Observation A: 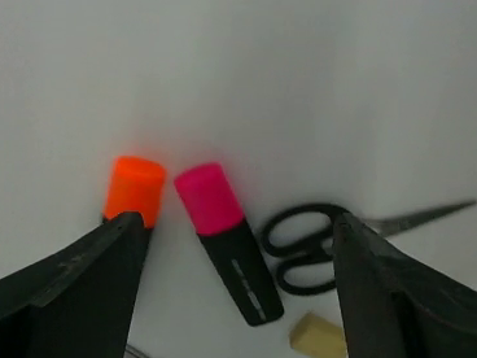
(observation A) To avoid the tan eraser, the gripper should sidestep left.
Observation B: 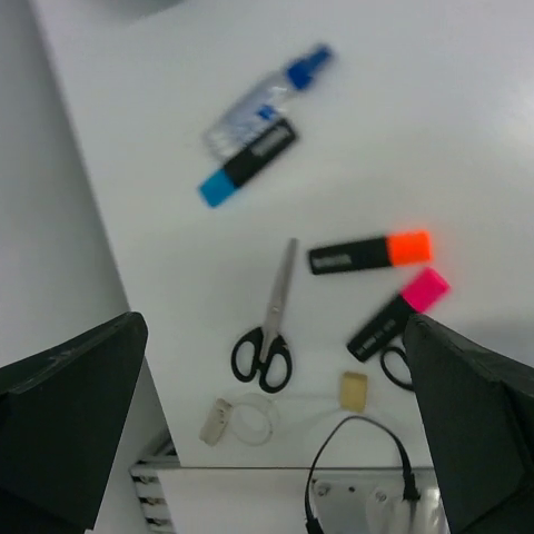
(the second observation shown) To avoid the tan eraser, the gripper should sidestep left.
